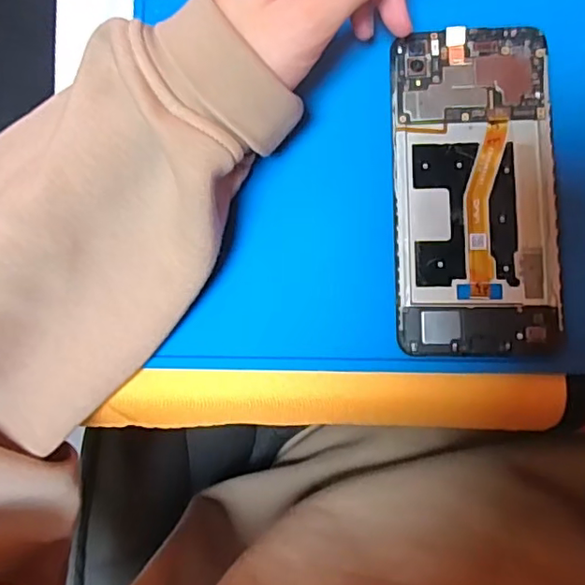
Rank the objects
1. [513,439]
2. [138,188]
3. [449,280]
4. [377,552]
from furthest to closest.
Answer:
[513,439]
[377,552]
[449,280]
[138,188]

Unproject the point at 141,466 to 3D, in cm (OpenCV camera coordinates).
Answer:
(-12.0, 13.5, 47.4)

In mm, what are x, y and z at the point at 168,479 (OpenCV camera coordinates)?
(-102, 149, 487)

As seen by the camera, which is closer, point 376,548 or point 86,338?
point 86,338

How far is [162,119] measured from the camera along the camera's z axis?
20.9 cm

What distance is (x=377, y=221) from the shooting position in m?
0.263

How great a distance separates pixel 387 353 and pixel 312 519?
142mm

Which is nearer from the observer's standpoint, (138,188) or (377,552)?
(138,188)

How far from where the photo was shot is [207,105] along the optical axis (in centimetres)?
21.3

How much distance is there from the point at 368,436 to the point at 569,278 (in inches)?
8.25

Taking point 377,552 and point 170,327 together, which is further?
point 377,552

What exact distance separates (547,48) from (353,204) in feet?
0.377

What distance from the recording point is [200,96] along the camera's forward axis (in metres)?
0.212

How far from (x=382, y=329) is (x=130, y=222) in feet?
0.399

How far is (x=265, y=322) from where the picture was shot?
0.898 feet

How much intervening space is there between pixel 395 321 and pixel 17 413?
0.177 m

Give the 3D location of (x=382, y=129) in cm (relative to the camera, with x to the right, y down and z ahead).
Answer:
(4.3, -7.8, 26.3)

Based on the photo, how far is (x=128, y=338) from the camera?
0.264 metres

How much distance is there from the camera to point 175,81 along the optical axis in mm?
213

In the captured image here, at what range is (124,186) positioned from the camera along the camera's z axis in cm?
22.8

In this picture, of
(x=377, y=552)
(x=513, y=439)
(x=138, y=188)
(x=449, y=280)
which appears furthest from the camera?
(x=513, y=439)

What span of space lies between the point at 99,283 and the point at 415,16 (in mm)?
190

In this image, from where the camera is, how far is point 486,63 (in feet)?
0.829
